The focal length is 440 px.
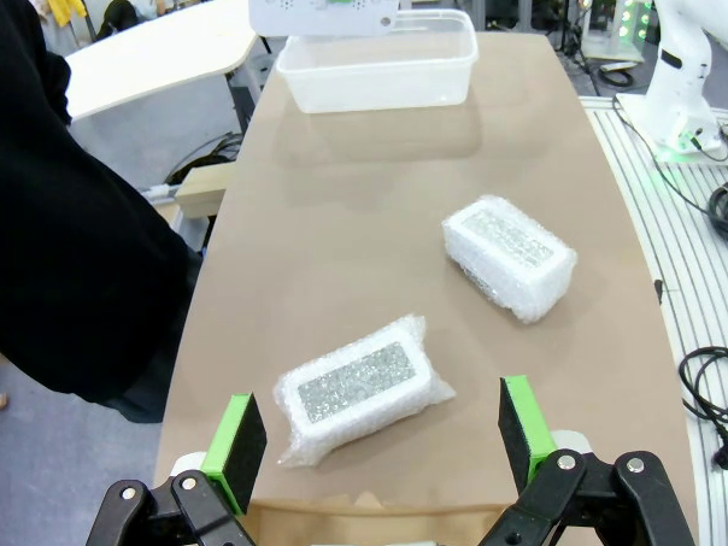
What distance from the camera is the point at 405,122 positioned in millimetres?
688

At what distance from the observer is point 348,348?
16.78 inches

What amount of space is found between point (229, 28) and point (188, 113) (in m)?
1.630

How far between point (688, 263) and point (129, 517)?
0.822 m

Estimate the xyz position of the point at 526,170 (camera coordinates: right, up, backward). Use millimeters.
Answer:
(236, 150, -598)

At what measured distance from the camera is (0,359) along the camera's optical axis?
5.575 feet

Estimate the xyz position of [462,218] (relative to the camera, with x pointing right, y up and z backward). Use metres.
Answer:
(0.113, 0.063, -0.496)

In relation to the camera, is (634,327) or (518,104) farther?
(518,104)

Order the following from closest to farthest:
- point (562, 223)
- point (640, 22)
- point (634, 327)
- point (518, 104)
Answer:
point (634, 327) < point (562, 223) < point (518, 104) < point (640, 22)

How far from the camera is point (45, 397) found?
154.9 centimetres

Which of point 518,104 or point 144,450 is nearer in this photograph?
point 518,104

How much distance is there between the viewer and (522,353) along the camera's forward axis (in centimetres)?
45.1

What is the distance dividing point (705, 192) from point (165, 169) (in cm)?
238.9

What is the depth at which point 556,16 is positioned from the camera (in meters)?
2.182

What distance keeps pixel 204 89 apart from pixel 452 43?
2.359 meters

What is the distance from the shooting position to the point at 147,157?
2.313 metres

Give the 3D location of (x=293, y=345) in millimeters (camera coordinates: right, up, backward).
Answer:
(-82, -83, -498)

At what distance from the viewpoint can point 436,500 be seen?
0.382m

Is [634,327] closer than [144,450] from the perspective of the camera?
Yes

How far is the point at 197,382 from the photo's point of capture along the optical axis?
0.487 metres

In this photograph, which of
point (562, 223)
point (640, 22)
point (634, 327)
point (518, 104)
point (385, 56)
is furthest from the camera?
point (640, 22)

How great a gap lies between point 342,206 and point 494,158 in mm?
237

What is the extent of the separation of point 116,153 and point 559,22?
2851mm
